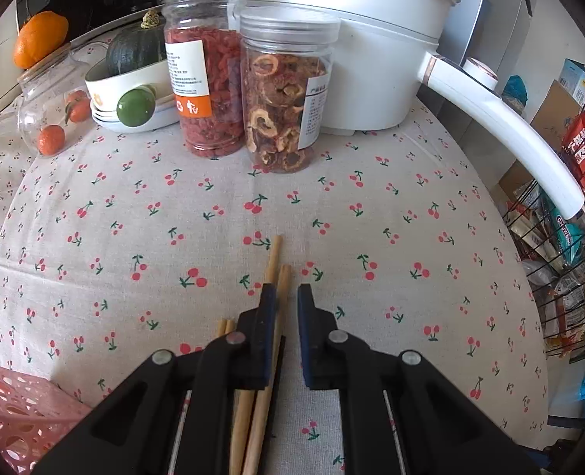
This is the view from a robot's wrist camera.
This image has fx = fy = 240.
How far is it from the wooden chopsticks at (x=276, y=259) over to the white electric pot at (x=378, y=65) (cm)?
approximately 16.2 centimeters

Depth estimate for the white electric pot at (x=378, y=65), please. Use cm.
approximately 13.8 centimeters

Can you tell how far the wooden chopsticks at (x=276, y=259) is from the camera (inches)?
approximately 5.7 inches

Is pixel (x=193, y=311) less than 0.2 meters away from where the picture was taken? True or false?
true

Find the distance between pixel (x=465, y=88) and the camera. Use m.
approximately 0.130 meters

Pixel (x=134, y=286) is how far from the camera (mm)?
approximately 124 millimeters

